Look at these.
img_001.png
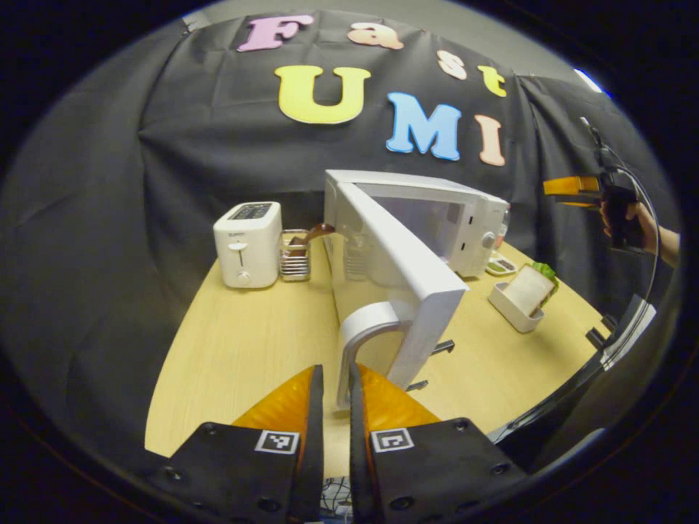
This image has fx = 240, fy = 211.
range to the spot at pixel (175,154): 54.9 cm
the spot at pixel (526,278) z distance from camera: 46.9 cm
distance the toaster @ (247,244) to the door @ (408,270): 39.5 cm
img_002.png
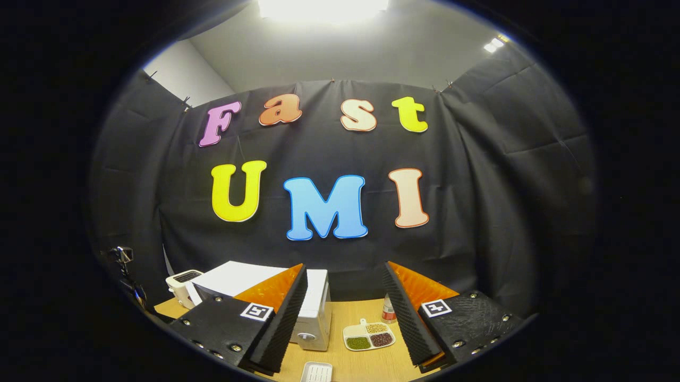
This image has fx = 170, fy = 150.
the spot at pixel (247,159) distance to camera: 67.7 cm
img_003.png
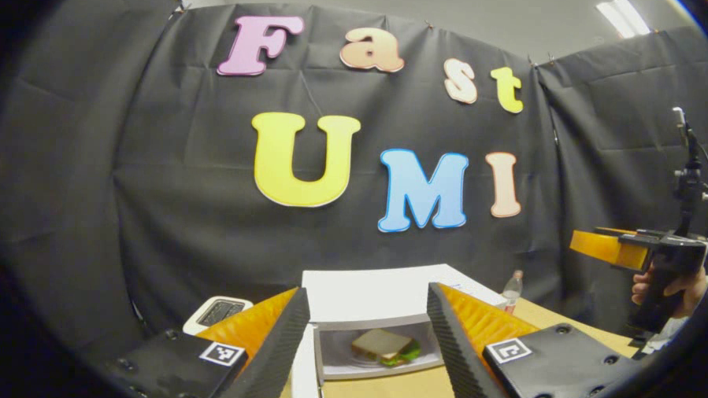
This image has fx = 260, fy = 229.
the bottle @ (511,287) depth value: 67.8 cm
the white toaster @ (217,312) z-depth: 50.1 cm
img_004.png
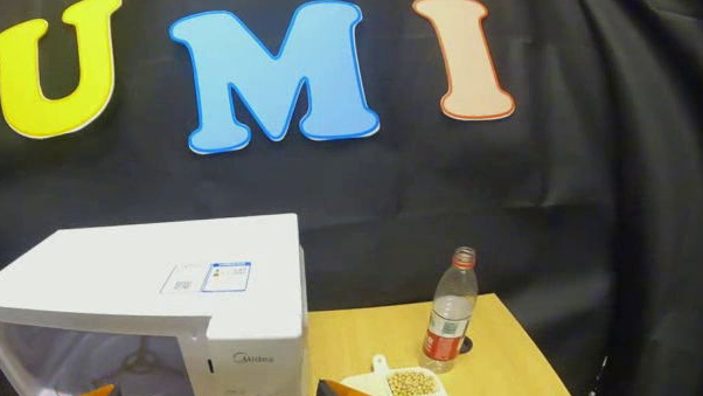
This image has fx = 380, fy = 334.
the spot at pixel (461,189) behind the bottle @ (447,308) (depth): 23.4 cm
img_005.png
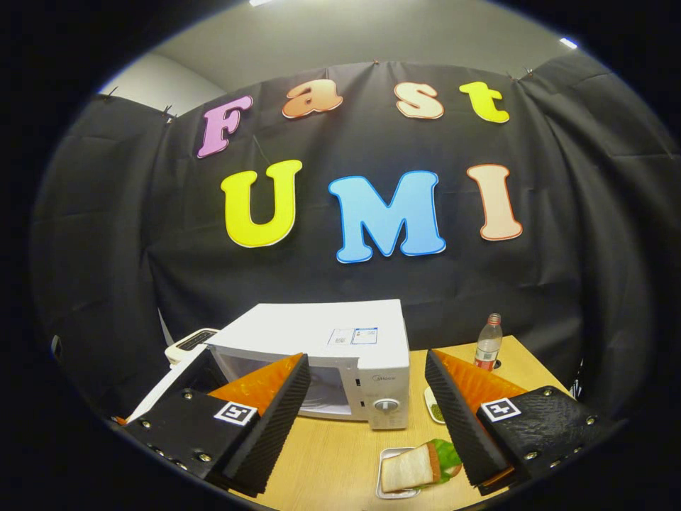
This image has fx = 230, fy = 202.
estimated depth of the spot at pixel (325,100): 63.0 cm
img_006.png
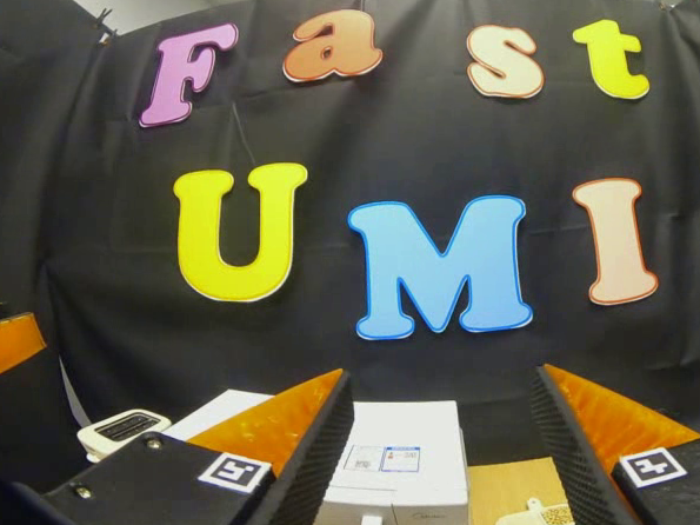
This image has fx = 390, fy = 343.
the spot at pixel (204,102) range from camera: 74.7 cm
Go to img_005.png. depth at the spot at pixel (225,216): 70.0 cm
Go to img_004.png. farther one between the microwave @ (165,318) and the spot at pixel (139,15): The spot at pixel (139,15)
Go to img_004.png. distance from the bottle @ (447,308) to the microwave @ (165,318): 37.1 cm
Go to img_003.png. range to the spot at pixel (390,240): 86.5 cm
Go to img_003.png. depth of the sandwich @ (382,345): 56.8 cm
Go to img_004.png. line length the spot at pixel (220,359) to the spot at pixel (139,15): 65.1 cm
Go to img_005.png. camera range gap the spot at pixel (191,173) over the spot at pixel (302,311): 16.3 cm
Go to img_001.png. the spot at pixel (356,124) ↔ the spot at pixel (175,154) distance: 66.3 cm
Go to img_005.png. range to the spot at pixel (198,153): 69.0 cm
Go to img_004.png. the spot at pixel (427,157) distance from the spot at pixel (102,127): 60.4 cm
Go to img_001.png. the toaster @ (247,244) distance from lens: 44.7 cm
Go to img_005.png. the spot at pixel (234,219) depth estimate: 69.9 cm
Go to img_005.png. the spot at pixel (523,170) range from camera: 55.5 cm
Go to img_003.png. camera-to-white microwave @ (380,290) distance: 55.7 cm
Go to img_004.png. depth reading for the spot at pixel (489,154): 72.0 cm
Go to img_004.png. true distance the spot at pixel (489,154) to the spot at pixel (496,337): 38.1 cm
